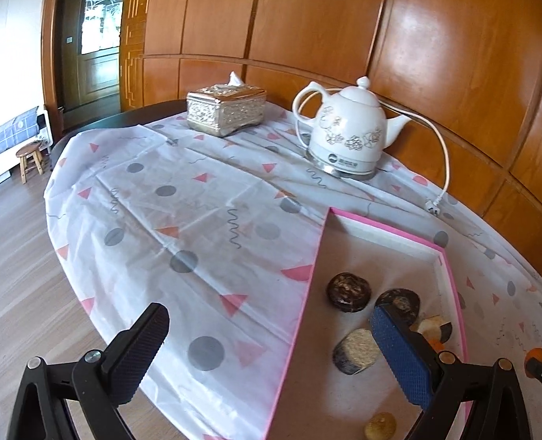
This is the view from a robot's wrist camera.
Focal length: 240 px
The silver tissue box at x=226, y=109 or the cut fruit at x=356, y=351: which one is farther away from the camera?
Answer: The silver tissue box.
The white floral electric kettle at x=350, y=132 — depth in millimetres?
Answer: ~387 mm.
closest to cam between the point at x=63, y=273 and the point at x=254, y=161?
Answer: The point at x=63, y=273.
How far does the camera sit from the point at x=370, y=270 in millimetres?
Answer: ~263 mm.
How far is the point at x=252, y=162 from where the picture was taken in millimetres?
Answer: ~423 mm.
